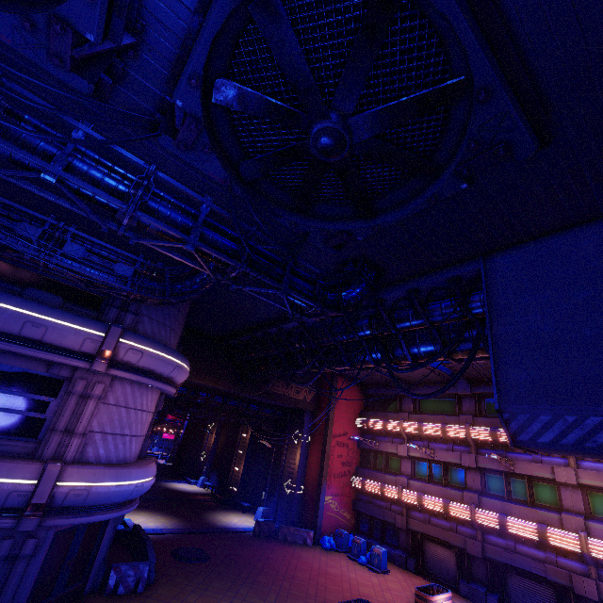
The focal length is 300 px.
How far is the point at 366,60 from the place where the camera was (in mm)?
4500

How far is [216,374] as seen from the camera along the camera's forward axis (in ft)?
73.3

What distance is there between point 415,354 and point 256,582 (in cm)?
1385

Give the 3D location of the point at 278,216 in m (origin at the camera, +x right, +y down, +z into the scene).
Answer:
(-0.57, -2.09, 7.40)

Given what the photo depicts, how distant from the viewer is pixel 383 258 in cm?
1035

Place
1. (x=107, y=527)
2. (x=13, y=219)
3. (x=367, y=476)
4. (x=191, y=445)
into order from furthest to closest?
(x=191, y=445) → (x=367, y=476) → (x=107, y=527) → (x=13, y=219)

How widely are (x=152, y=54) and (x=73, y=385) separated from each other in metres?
10.6

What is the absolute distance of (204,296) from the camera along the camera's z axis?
52.5ft

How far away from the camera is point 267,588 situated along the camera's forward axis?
1459cm

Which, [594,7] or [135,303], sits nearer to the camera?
[594,7]

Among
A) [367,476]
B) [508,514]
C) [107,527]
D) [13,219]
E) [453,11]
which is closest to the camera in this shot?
[453,11]

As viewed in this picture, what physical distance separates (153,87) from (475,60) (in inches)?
235

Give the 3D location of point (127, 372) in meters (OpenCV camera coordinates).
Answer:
(-6.68, 2.73, 11.58)

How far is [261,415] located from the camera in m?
28.5

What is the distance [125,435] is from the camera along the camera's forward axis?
12.0 m

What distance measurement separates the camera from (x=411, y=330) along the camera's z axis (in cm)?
1284

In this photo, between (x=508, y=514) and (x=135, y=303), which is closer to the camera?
(x=135, y=303)

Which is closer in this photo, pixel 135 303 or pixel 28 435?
pixel 28 435

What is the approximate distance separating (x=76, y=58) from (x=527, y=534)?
25.5 meters

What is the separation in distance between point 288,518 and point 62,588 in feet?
54.7

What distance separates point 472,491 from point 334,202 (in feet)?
70.6

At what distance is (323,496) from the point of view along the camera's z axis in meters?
23.4

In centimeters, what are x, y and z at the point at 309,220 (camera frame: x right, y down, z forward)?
(20, -207, 766)
